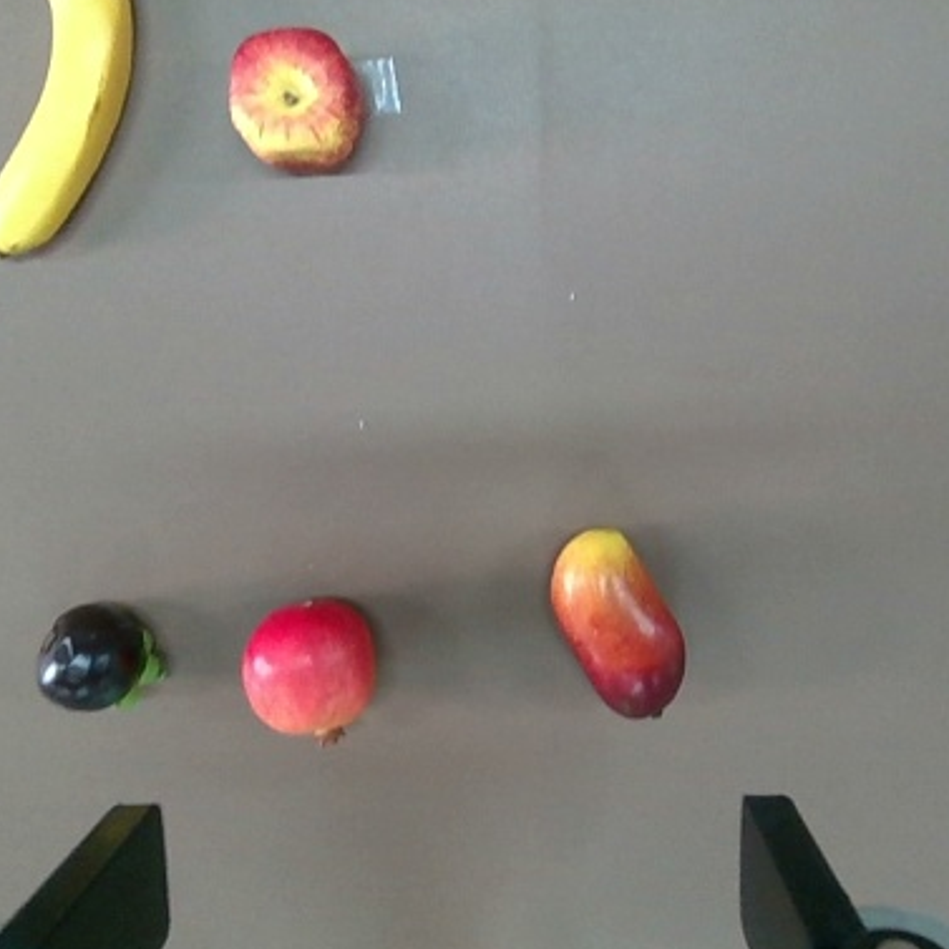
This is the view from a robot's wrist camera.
- Once the picture is given a quarter turn to the right, is the curved yellow banana positioned lower or higher than the apple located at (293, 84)?
[A] higher
[B] lower
- A
- If this photo were rotated 90 degrees clockwise, would the curved yellow banana be below or above the apple?
[A] above
[B] below
- A
